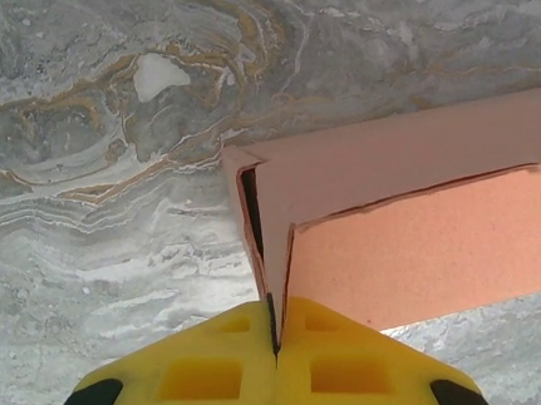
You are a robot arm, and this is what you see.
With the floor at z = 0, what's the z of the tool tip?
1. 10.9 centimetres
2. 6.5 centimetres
1

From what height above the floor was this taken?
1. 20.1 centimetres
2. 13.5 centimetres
1

